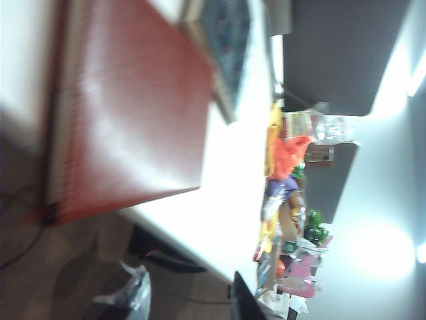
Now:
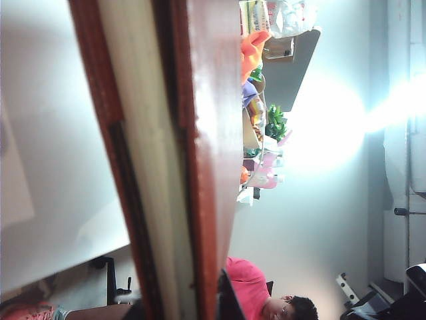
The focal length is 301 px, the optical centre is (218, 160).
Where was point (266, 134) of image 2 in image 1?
[305, 237]
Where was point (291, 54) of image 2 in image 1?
[329, 159]
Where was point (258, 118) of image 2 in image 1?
[297, 211]
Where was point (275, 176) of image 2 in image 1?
[314, 283]
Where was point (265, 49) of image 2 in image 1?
[307, 153]
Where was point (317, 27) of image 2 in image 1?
[356, 141]
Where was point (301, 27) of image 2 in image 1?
[340, 138]
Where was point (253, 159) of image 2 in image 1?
[290, 255]
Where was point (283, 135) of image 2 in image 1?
[323, 241]
